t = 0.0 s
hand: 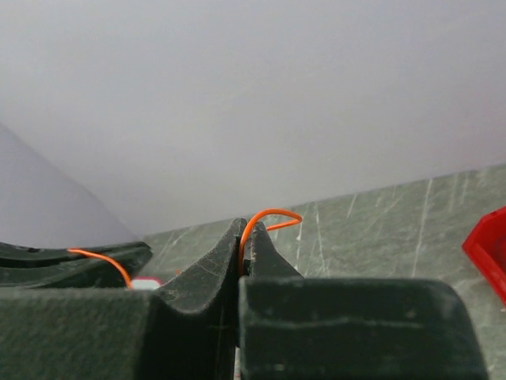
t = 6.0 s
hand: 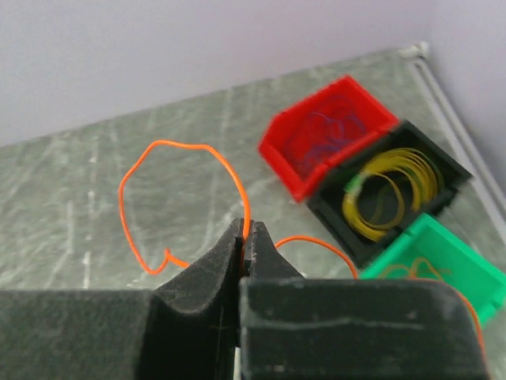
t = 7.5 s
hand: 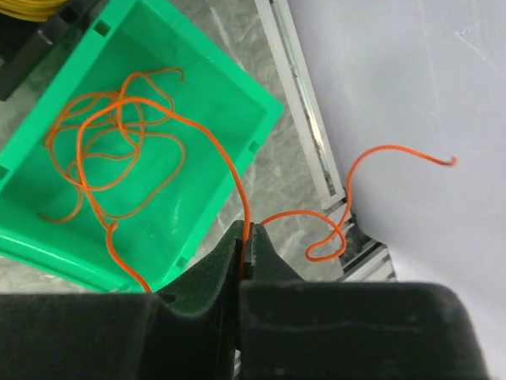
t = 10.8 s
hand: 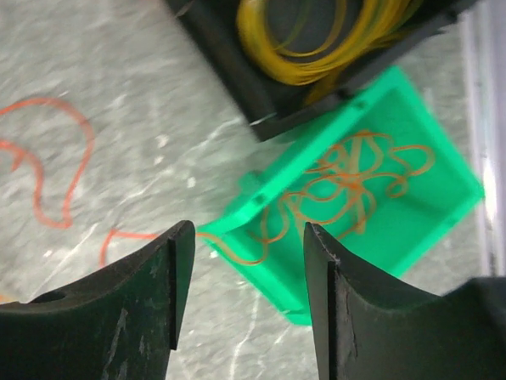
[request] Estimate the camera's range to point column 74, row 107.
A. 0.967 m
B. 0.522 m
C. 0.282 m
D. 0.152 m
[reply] C
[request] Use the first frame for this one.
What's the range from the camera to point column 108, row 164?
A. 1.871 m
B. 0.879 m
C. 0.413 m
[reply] B
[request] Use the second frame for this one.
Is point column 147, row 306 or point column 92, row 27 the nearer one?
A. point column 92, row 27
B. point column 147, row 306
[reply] B
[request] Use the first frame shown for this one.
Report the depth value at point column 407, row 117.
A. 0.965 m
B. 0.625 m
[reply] B
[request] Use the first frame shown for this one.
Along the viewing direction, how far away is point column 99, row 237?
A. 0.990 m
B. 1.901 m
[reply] A
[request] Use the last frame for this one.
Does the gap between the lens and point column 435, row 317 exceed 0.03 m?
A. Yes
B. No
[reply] A
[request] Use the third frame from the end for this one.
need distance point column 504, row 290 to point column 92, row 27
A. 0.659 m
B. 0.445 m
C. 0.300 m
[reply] A
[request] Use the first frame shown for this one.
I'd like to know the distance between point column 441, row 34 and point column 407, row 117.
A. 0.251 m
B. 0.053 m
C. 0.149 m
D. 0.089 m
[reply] C
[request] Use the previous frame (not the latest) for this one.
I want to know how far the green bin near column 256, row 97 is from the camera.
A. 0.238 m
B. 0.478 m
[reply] A
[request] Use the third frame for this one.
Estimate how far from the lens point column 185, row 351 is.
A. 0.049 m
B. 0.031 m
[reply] A
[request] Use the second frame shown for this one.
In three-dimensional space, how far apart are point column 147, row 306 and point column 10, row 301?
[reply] 0.012 m
